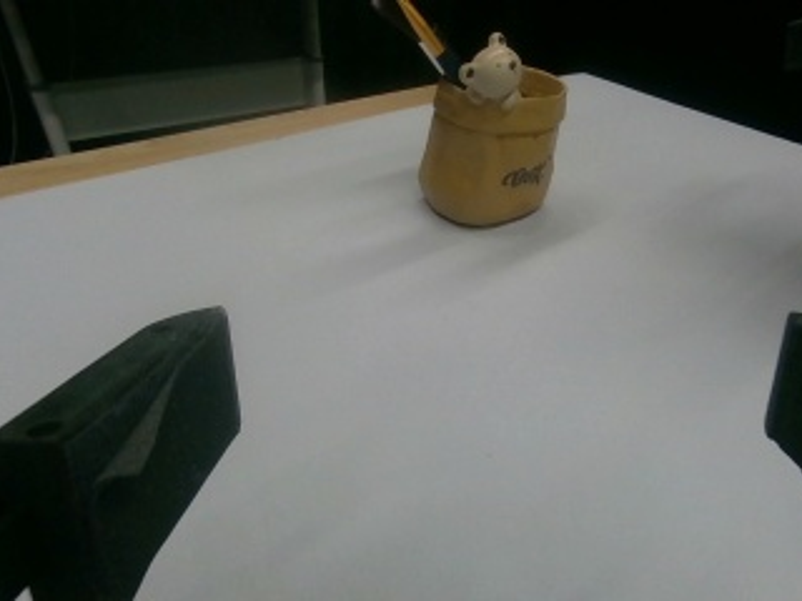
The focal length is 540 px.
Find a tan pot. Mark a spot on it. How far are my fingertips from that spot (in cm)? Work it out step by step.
Where the fingertips would meet: pixel (496, 332), depth: about 11.2 cm
Tan pot: pixel (492, 143), depth: about 29.9 cm
Ahead = object depth - fingertip depth = 29.9 - 11.2 = 18.7 cm
Right of the fingertips: about 1.6 cm
Down from the fingertips: about -9.3 cm
Distance = sqrt(ahead^2 + right^2 + down^2) = sqrt(18.7^2 + 1.6^2 + (-9.3)^2) = 20.9 cm
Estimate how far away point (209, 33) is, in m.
1.508
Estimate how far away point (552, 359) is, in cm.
24.7
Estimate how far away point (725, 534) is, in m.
0.185
